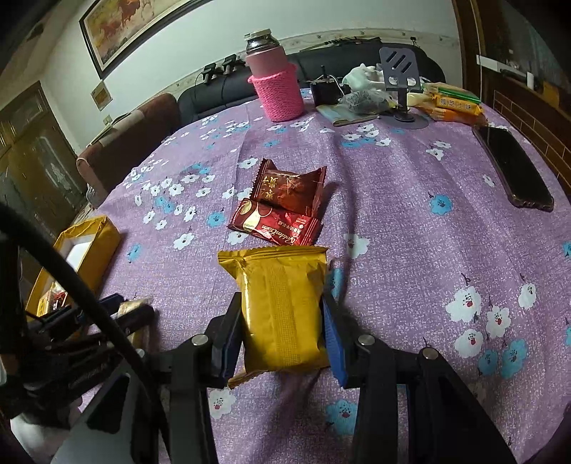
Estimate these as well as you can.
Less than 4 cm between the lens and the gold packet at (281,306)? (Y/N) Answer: N.
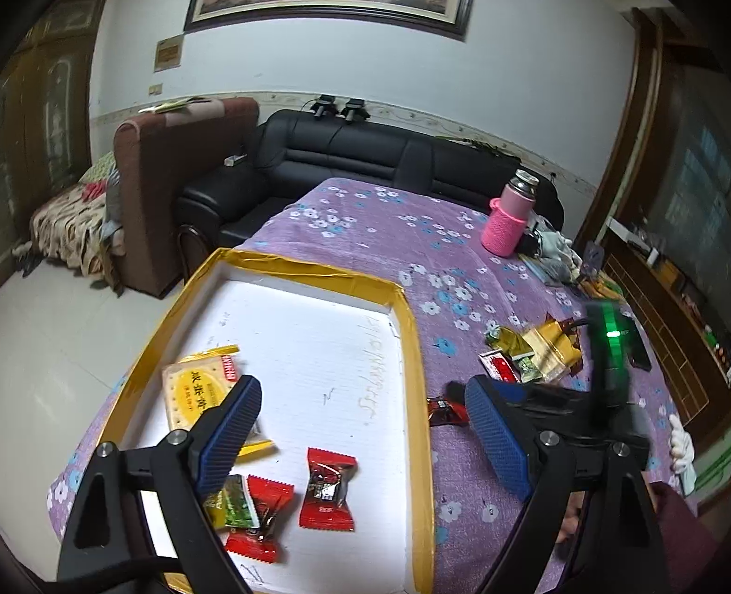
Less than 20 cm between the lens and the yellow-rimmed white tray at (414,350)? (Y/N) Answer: N.
